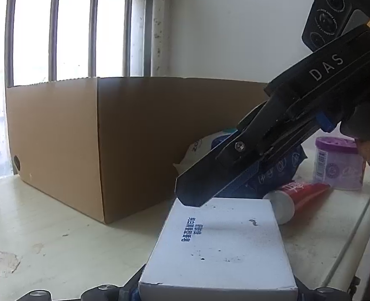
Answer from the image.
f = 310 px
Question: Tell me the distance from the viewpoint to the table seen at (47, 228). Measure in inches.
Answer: 8.7

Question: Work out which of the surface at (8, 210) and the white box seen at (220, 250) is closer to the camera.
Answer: white box seen at (220, 250)

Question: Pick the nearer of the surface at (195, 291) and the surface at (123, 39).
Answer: surface at (195, 291)

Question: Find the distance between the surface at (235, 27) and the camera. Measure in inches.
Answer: 34.4

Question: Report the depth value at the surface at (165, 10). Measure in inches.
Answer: 38.6

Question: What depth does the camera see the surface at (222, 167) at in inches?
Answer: 6.0

